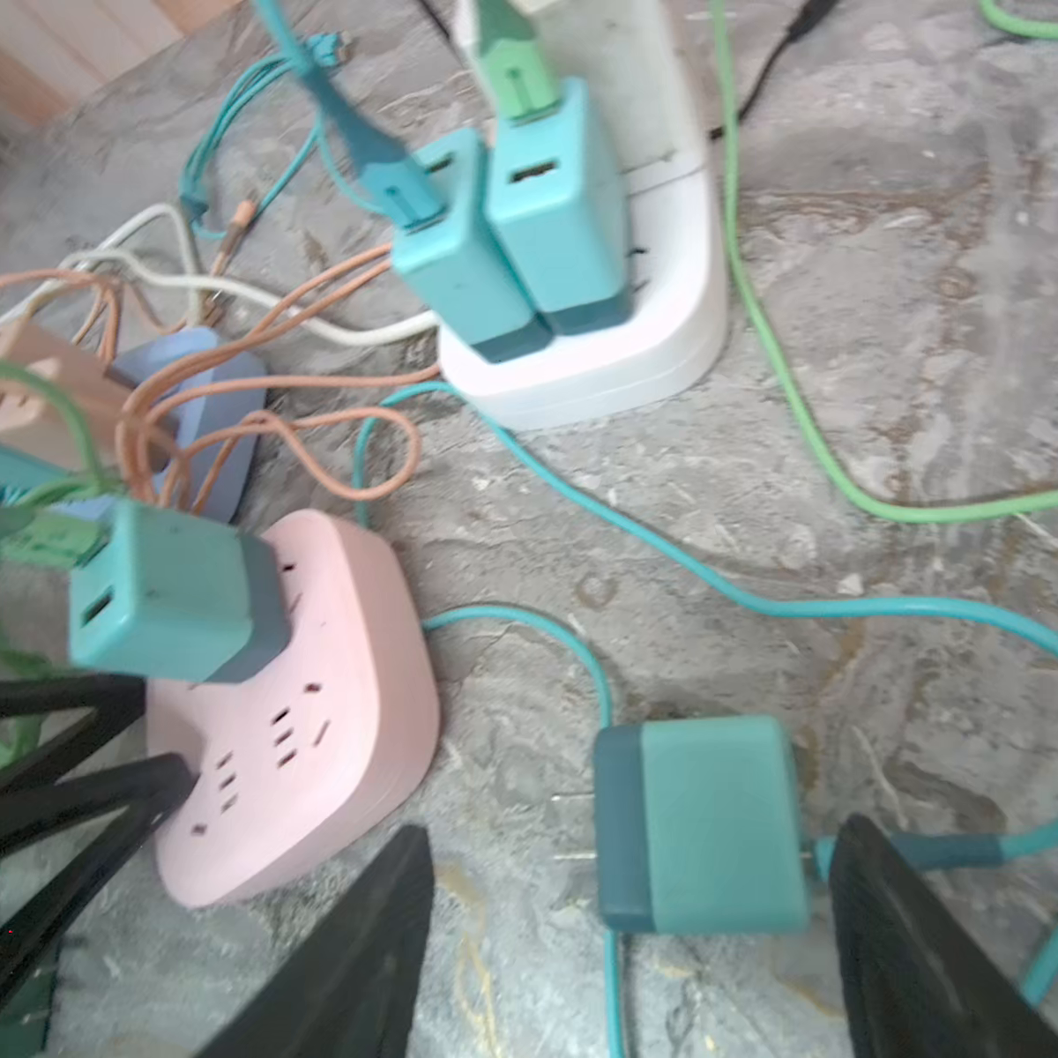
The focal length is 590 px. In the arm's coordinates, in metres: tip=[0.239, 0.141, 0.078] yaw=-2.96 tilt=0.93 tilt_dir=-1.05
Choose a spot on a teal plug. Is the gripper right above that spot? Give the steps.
Teal plug: pixel (696, 784)
Going straight down, the gripper lands at: (686, 831)
Error right in the picture ≈ 0.003 m
Error up in the picture ≈ 0.009 m
Picture right, in the arm's axes = (cos(yaw), sin(yaw)) = (cos(-2.96), sin(-2.96)) = (-0.984, -0.181)
Picture up, in the arm's axes = (-sin(yaw), cos(yaw)) = (0.181, -0.984)
Move = error right × picture right + error up × picture up = 0.003 × (-0.984, -0.181) + 0.009 × (0.181, -0.984) = (-0.001, -0.009) m
Target = tip + move = (0.239, 0.141) + (-0.001, -0.009) = (0.238, 0.132) m
Distance to move = √((-0.001)² + (-0.009)²) = 0.009 m
Lined up (within 0.02 m)? 0.009 < 0.02, so yes
